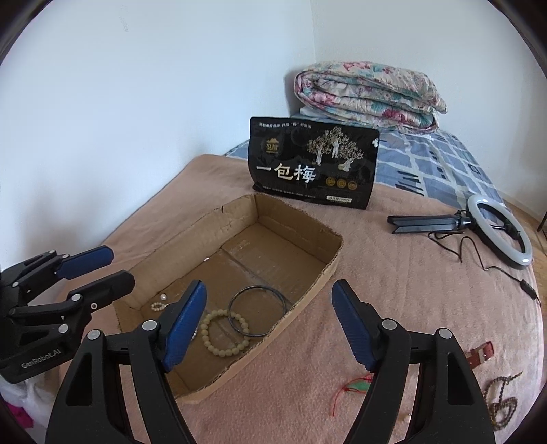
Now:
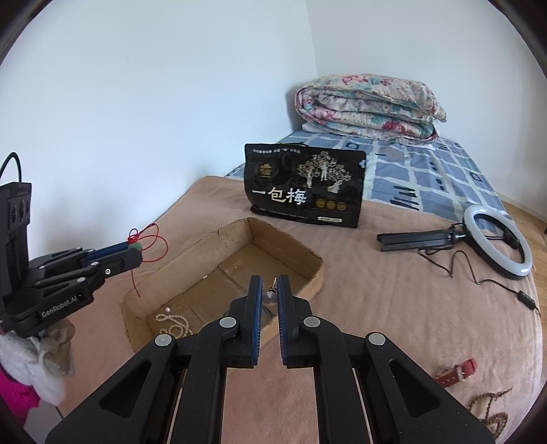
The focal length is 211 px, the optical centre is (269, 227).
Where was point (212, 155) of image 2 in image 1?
[209, 134]
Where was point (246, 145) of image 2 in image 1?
[252, 119]
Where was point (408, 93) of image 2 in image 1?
[410, 83]
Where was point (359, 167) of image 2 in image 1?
[372, 146]
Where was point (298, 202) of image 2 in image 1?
[306, 180]
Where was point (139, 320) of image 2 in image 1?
[132, 310]
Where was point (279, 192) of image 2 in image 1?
[287, 169]
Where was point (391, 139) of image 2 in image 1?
[390, 126]
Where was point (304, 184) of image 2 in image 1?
[313, 161]
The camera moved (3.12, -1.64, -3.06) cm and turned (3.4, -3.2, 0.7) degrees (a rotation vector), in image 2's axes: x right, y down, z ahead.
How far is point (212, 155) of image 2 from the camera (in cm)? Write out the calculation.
Same point in image 1: (209, 134)
Lens distortion: too large to triangulate
Estimated depth ≈ 63.9 cm
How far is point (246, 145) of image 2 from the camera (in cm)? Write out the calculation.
Same point in image 1: (252, 119)
Lens distortion: too large to triangulate
Estimated depth ≈ 39.2 cm
